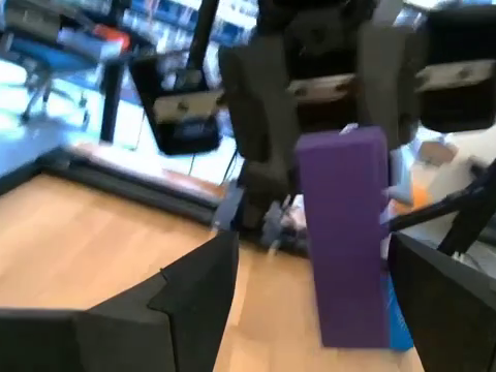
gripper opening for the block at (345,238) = 1 inch
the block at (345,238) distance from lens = 4 inches
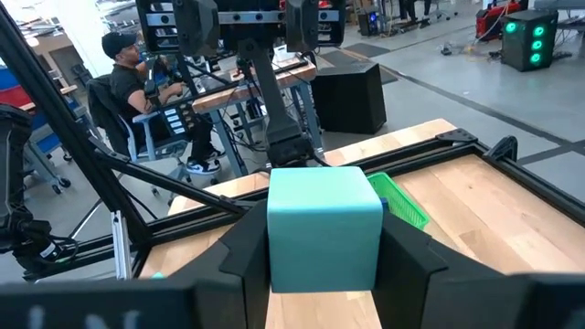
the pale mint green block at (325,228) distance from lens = 3 inches
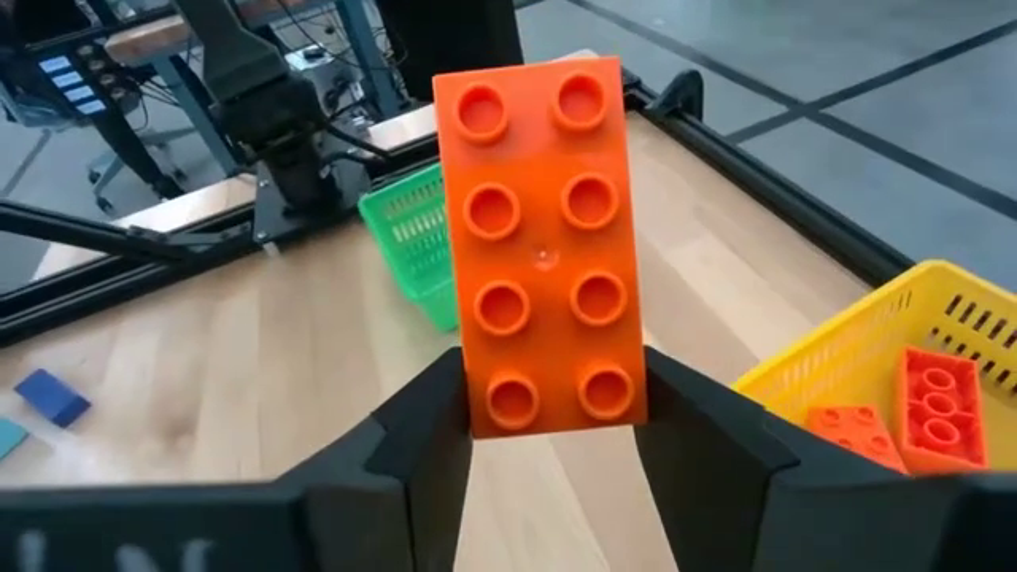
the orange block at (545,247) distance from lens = 4 inches
